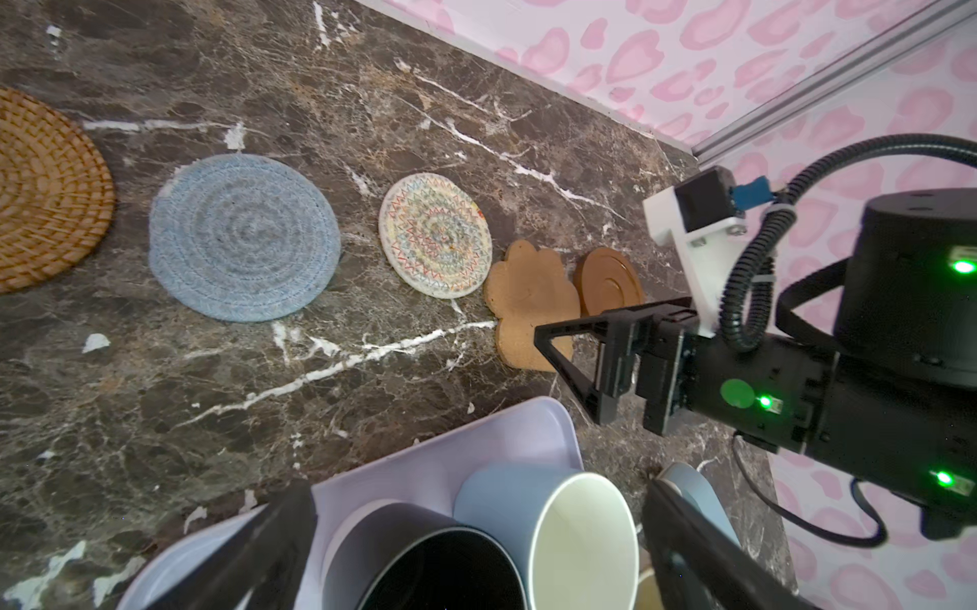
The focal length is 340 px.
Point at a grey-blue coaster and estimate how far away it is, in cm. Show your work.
Position in the image: (242, 221)
Edge pixels: (243, 321), (246, 154)
Span in pixels = sqrt((246 - 243)^2 + (321 - 154)^2) = 167 px
Physical span ≈ 10.6 cm
Distance from the camera = focal length * physical span / span in pixels = 340 * 10.6 / 167 = 21.6 cm
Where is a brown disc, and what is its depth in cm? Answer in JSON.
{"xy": [605, 278], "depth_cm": 39.3}
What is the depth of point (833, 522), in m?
0.517
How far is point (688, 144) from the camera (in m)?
0.648
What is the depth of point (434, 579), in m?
0.219
